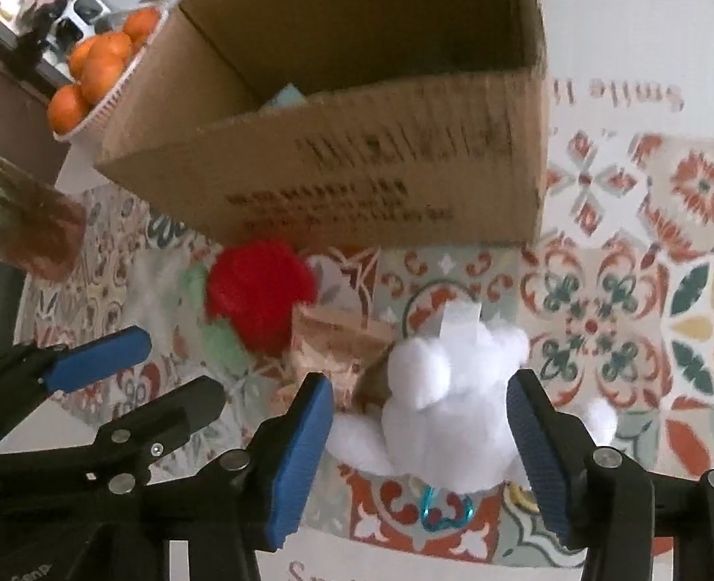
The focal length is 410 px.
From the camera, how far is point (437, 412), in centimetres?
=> I'd say 17.8 cm.
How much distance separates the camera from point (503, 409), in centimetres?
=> I'd estimate 16.8 cm.
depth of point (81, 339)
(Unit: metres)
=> 0.400 m.
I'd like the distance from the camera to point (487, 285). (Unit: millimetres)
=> Close to 240 mm.
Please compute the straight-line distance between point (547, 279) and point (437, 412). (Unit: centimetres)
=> My estimate is 11.1 cm.
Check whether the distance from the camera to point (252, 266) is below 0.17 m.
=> no
